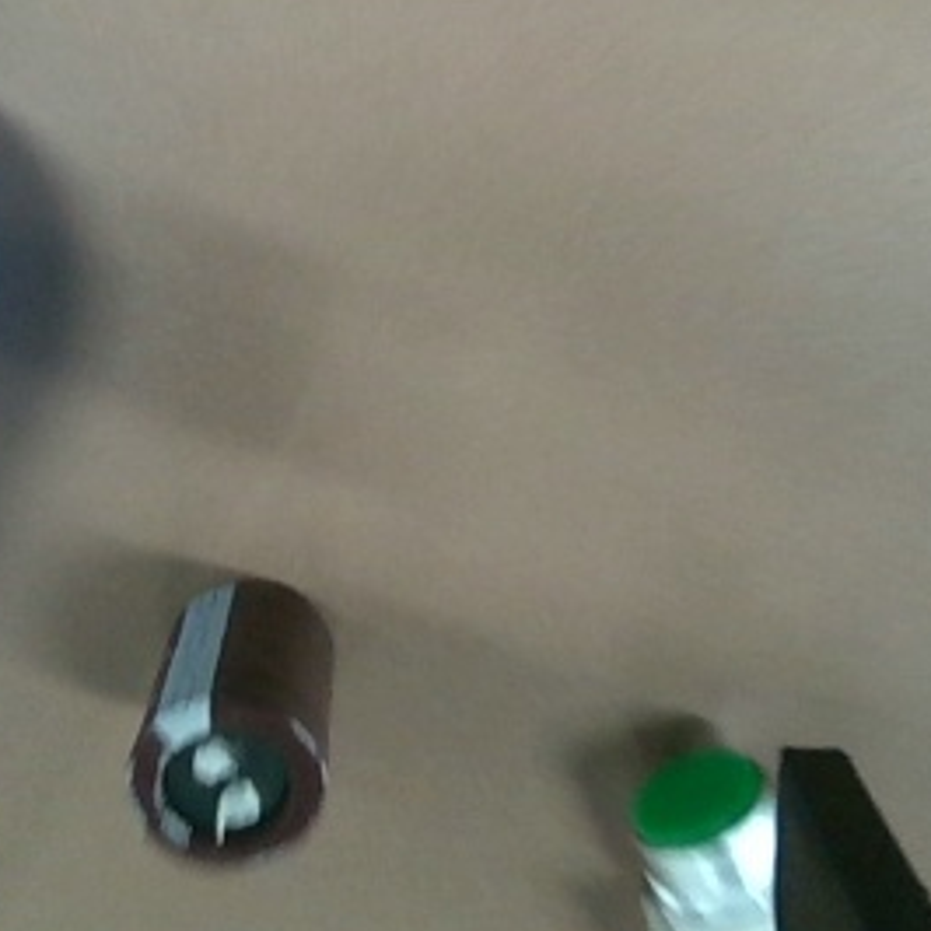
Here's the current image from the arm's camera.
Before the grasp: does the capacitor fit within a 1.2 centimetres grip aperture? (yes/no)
no
